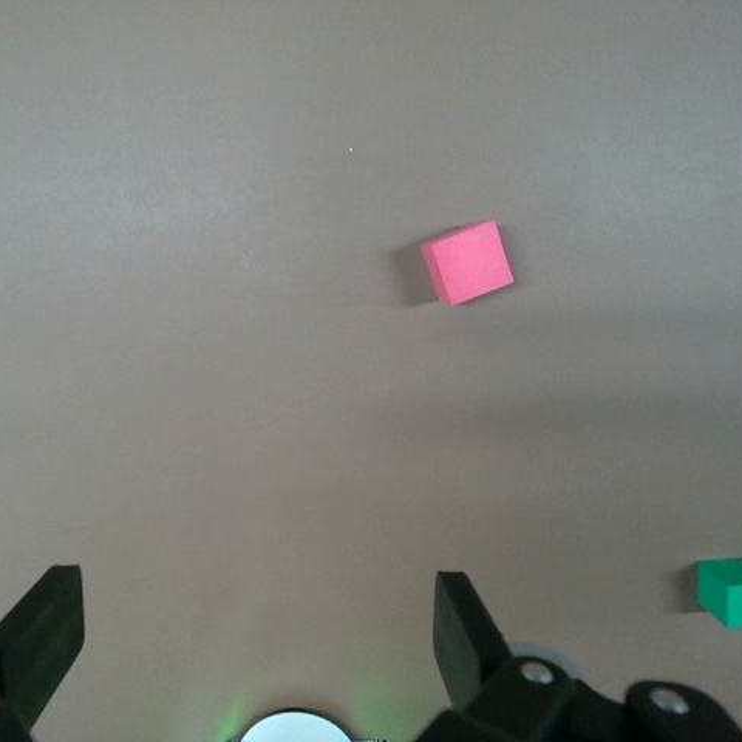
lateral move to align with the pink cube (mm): right 161
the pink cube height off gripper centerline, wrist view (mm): up 135
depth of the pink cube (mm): 535
